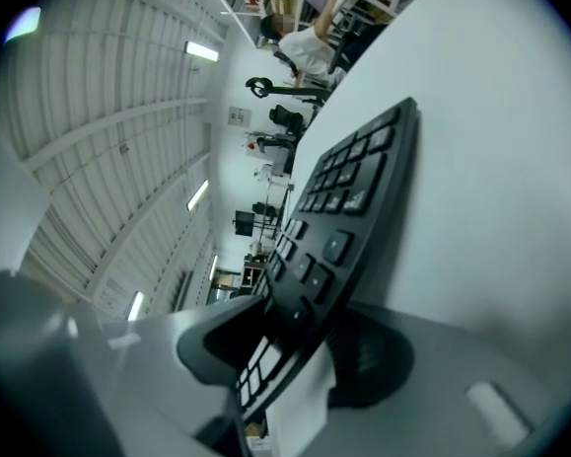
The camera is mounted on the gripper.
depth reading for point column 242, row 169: 4.15 m
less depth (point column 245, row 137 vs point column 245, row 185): point column 245, row 137
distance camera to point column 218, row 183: 4.52 m
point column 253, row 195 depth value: 4.80 m
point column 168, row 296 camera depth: 3.06 m
